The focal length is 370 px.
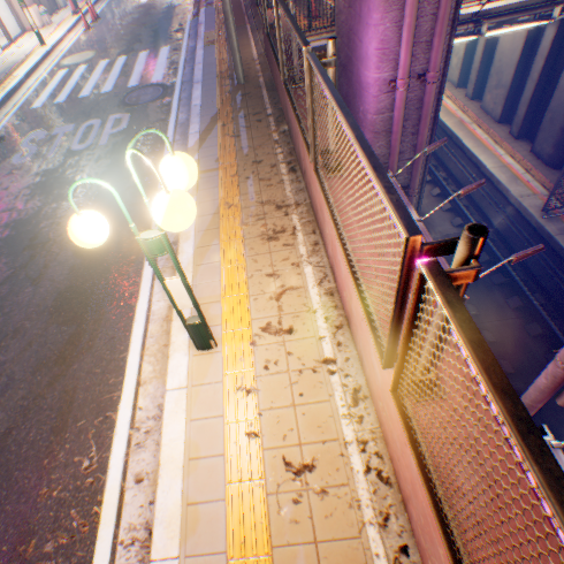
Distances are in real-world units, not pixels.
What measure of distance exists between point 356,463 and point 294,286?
1.98m

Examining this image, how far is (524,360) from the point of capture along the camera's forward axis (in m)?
11.2

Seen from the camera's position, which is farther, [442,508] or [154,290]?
[154,290]

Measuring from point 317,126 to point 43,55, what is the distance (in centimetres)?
1545

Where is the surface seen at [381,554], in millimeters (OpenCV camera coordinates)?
(687, 1921, 2764)

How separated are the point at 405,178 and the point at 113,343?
24.2 feet

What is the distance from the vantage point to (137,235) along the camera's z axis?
269 cm

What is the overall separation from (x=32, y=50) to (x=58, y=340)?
15.8 meters

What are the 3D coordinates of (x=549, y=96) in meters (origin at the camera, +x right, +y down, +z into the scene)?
(9.80, -6.91, 14.31)

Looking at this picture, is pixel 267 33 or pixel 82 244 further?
pixel 267 33

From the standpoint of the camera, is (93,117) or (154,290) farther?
(93,117)

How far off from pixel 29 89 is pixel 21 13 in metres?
8.36

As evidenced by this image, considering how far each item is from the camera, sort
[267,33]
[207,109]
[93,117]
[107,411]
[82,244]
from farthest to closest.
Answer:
[93,117]
[207,109]
[267,33]
[107,411]
[82,244]

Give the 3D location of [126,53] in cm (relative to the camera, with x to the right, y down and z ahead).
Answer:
(-560, -819, 1240)

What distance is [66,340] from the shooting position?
452cm

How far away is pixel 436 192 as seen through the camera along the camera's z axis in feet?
53.1

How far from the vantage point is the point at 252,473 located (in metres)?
3.16

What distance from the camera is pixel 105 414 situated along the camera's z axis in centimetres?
383

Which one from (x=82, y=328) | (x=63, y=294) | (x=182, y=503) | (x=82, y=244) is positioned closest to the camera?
(x=82, y=244)

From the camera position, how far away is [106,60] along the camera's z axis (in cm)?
1221

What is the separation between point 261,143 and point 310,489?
18.4 feet

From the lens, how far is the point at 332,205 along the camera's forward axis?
3481 millimetres

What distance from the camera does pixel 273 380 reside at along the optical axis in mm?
3680
